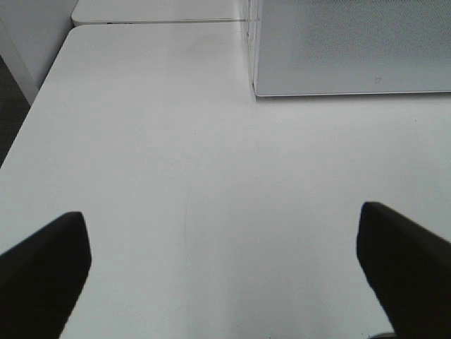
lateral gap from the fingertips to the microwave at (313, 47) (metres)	0.125 right
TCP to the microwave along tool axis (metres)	0.381
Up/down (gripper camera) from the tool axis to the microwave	up
